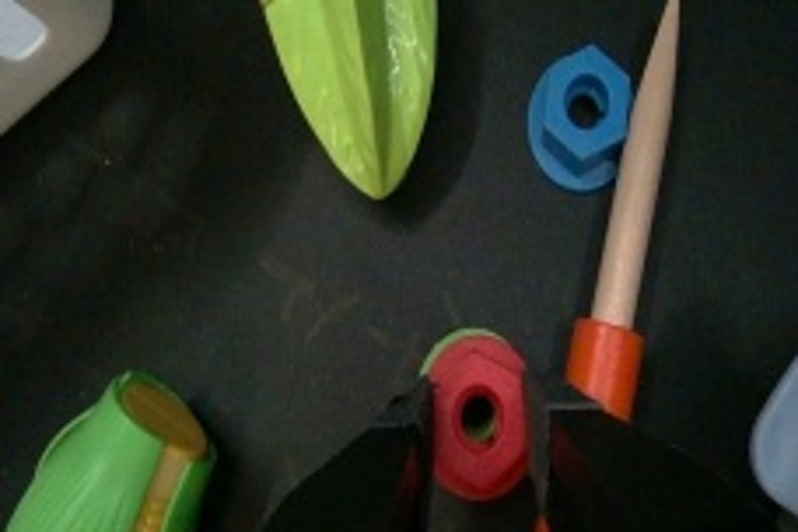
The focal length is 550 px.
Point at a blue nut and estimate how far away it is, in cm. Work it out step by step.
Position in the image: (579, 106)
Endpoints: (530, 119), (628, 119)
Apparent size = 628 - 530 = 98 px
True size ~ 3.0 cm
Distance from the camera = focal length * true size / apparent size = 550 * 3.0 / 98 = 16.8 cm
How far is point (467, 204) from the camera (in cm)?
17.3
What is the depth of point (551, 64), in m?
0.174
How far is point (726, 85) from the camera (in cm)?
16.6
